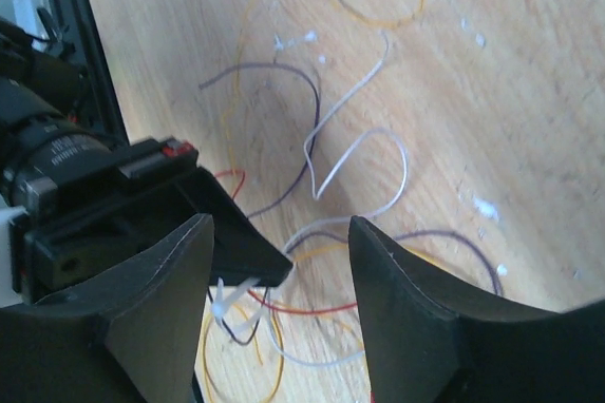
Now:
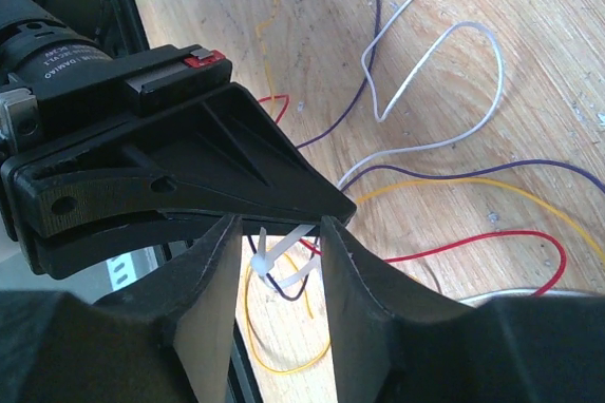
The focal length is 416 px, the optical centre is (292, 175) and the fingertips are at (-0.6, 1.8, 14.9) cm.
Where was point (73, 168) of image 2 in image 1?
[79, 236]
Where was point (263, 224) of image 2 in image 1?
[221, 276]
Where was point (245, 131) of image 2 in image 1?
[207, 204]
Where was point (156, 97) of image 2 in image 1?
[141, 181]
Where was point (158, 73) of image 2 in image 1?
[142, 161]
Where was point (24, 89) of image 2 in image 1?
[47, 177]
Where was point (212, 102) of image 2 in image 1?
[182, 182]
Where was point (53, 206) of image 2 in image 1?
[62, 265]
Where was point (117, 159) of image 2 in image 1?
[110, 229]
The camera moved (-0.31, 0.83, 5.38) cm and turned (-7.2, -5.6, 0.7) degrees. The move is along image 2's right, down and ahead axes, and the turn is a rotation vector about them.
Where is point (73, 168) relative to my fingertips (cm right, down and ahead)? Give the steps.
Same point in image 1: (79, 236)
Lens distortion: small
With the camera's turn undone = (79, 236) rotated by (7.2, 5.6, -0.7) degrees = (130, 184)
Disparity in x = 130 − 73 = 57 px
Pixels from centre = 130 − 292 = -162 px
Depth = (focal length × move right − pixels from centre × move ahead) ÷ disparity = (416 × (-0.31) − (-162) × 5.38) ÷ 57 = (-128.96 − (-871.56)) ÷ 57 = 742.6 ÷ 57 = 13.0 cm
Right of the camera = (x − centre x) × depth ÷ focal length = (73 − 292) × 13.0 ÷ 416 = -6.8 cm
Down from the camera = (y − centre y) × depth ÷ focal length = (168 − 175) × 13.0 ÷ 416 = -0.2 cm
Offset = (right, down, depth) − fingertips = (-6.8, -0.2, 13.0) − (-0.6, 1.8, 14.9) = (-6.2, -2.0, -1.9) cm
Would the fingertips close on that exact spot? no
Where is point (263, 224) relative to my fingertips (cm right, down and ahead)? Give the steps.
Same point in image 1: (221, 276)
Lens distortion: small
With the camera's turn undone = (221, 276) rotated by (7.2, 5.6, -0.7) degrees = (264, 222)
Disparity in y = 222 − 224 = -2 px, too small to triangulate
Depth by eye ≈ 17.0 cm
Right of the camera = (x − centre x) × depth ÷ focal length = (263 − 292) × 17.0 ÷ 416 = -1.2 cm
Down from the camera = (y − centre y) × depth ÷ focal length = (224 − 175) × 17.0 ÷ 416 = 2.0 cm
Offset = (right, down, depth) − fingertips = (-1.2, 2.0, 17.0) − (-0.6, 1.8, 14.9) = (-0.6, 0.2, 2.1) cm
Would the fingertips close on that exact spot? maybe
